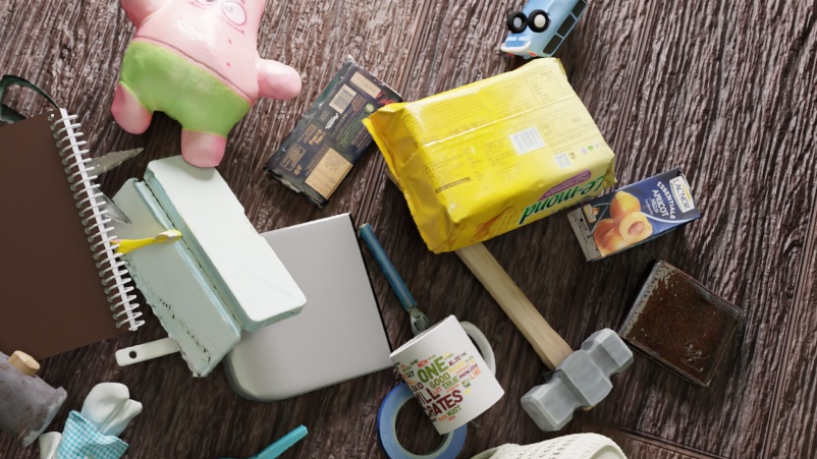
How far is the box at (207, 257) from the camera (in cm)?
87.7
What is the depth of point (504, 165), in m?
0.911
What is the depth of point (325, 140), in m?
0.951
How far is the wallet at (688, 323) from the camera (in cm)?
100.9
